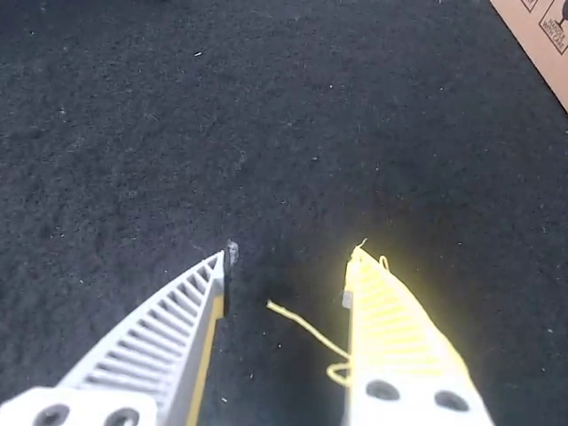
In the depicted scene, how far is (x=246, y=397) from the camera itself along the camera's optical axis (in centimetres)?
14.2

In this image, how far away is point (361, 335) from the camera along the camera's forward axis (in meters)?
0.10

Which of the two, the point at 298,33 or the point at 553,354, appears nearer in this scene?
the point at 553,354

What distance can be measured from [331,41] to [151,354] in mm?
186

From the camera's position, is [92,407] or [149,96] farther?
[149,96]

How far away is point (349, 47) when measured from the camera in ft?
0.70

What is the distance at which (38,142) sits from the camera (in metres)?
0.19

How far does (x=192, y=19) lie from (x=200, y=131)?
0.08 metres

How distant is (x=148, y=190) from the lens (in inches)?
6.99

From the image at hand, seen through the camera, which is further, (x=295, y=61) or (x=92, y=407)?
(x=295, y=61)

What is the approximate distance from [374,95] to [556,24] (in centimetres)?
8.5

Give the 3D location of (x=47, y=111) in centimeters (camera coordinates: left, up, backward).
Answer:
(11.2, 4.7, -19.8)

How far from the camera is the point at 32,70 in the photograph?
0.21 meters

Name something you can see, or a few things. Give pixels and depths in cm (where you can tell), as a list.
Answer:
- cardboard box (541, 27): 18.9 cm
- loose yellow thread (306, 327)

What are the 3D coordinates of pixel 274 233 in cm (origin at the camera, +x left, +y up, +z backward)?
(0.0, -1.1, -16.8)

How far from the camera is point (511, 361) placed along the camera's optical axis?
0.467 feet

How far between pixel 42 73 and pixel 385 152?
0.18 meters

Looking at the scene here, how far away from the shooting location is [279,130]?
190mm
